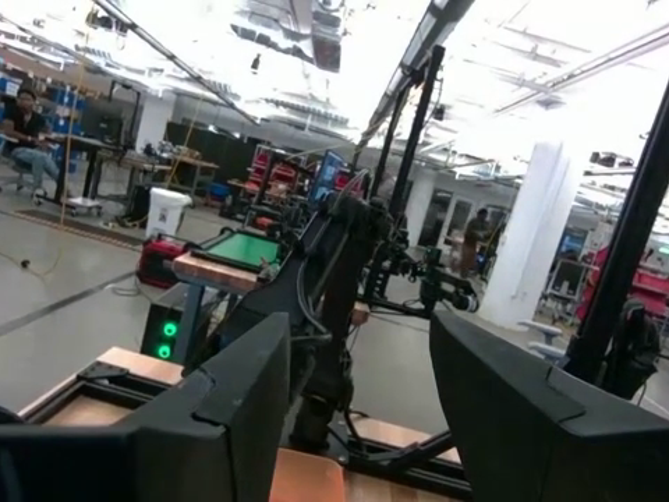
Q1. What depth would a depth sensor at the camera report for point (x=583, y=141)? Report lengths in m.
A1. 4.56 m

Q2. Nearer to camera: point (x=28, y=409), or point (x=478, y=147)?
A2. point (x=28, y=409)

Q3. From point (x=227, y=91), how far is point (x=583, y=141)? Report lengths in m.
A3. 3.89 m

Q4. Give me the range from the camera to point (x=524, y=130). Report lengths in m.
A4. 5.15 m

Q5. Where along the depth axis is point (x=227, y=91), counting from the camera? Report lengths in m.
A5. 5.27 m

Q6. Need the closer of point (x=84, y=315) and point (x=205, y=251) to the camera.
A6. point (x=205, y=251)

